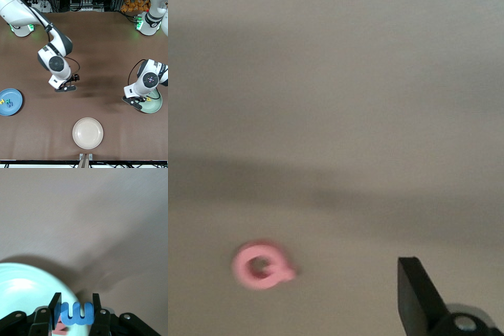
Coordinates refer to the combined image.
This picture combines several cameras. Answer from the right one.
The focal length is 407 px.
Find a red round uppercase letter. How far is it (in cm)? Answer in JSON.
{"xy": [260, 266], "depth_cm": 27.0}
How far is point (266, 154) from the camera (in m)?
0.25
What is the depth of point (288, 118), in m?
0.25
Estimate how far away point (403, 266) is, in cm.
14.0
